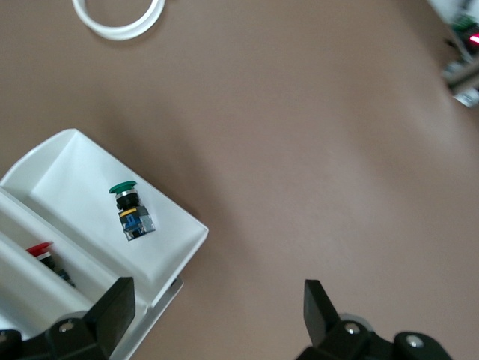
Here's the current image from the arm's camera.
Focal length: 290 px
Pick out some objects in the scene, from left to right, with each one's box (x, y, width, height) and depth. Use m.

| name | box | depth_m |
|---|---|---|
| white plastic bin | [0, 130, 208, 229] | 0.455 |
| white ring | [72, 0, 93, 40] | 0.515 |

